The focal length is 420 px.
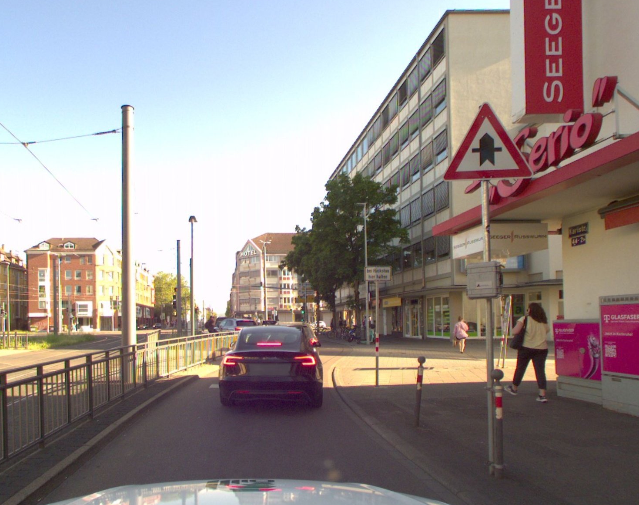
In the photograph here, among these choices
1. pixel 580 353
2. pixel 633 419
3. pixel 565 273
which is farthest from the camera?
pixel 565 273

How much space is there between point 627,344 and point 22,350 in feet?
76.6

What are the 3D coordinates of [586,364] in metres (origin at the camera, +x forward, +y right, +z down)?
(7.93, 4.34, 1.92)

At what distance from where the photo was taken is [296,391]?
672 centimetres

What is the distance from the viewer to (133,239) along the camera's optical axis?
9465 millimetres

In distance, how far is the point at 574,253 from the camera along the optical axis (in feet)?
29.1

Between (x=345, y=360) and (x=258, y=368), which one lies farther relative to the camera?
(x=345, y=360)

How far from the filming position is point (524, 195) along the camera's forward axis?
7631mm

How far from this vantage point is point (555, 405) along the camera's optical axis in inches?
295

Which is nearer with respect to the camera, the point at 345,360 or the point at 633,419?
the point at 633,419

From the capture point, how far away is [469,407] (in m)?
7.27

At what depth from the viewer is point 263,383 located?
6.68m

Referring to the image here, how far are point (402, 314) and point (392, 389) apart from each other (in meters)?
25.9

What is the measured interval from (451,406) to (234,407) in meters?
3.62

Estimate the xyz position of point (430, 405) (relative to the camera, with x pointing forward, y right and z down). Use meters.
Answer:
(7.40, 1.81, 2.58)

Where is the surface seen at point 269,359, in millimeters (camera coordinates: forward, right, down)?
(6731, -855, 1727)

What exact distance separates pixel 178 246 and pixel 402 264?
17758 millimetres

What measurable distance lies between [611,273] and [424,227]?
936 inches

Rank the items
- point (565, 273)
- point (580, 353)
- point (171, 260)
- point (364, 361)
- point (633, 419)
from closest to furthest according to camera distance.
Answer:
point (633, 419)
point (580, 353)
point (565, 273)
point (364, 361)
point (171, 260)

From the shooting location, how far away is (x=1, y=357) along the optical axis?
15.0 m

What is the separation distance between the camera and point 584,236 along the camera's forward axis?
8.67 metres

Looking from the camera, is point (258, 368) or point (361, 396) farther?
point (361, 396)

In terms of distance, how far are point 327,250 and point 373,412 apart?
22628mm
